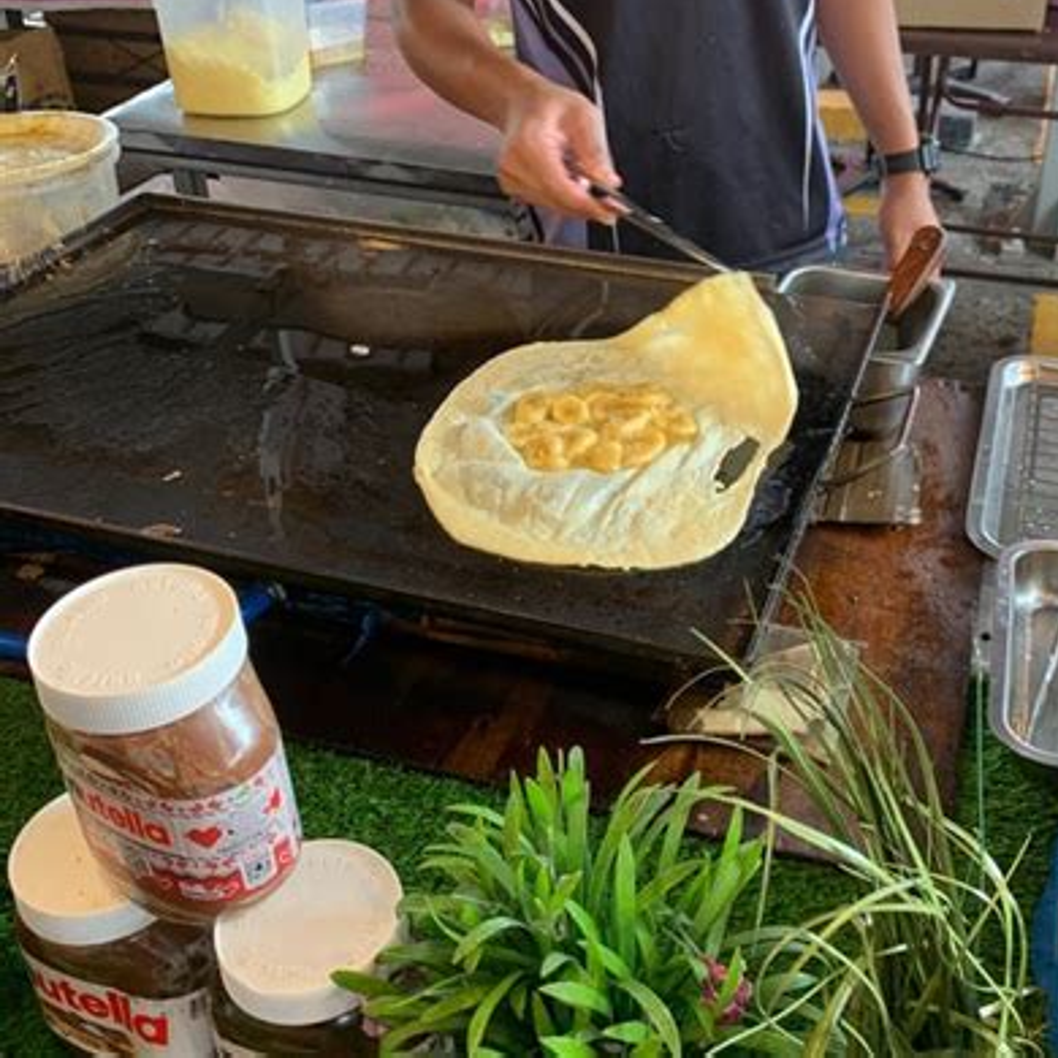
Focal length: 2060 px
The nutella jar seen at (x=166, y=739) measures 0.085 metres across.
The distance of the nutella jar seen at (x=166, y=739) from the white jar lid seen at (x=136, y=649) is about 0.038 metres.
A gripper closing on the white jar lid seen at (x=136, y=649) needs an opening of about 0.084 metres.
Measured from the camera, the nutella jar seen at (x=166, y=739) is 0.793 metres away.
The estimated length of the nutella jar seen at (x=166, y=739) is 0.138 metres.
